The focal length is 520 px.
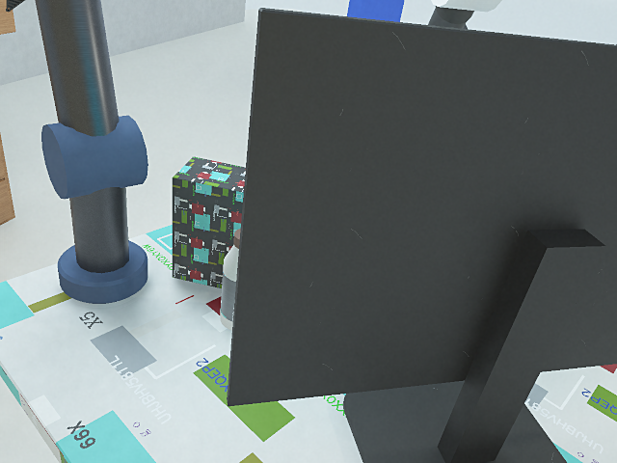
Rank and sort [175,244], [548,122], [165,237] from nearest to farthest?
[548,122] → [175,244] → [165,237]

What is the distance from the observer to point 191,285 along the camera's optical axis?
2.421ft

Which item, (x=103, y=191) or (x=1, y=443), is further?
(x=1, y=443)

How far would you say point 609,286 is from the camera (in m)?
0.479

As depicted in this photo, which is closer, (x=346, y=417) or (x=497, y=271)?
(x=497, y=271)

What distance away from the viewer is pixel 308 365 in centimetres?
43.5

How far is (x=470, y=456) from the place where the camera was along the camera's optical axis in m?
0.530

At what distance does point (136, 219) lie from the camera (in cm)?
199.2

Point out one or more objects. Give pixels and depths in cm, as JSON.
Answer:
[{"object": "box", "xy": [204, 218], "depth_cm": 68.5}]

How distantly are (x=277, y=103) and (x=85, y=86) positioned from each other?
14.08 inches

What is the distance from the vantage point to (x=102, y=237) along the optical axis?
0.652 meters

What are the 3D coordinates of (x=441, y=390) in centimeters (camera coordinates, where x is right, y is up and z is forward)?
(15.7, -18.8, 62.0)

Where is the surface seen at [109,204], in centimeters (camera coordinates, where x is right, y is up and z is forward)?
(-24.1, 3.3, 63.3)

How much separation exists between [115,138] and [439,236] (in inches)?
15.66

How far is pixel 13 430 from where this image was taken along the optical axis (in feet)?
3.877

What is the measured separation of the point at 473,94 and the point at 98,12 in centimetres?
43.5

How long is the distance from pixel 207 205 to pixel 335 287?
12.81 inches

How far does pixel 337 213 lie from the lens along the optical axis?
1.181ft
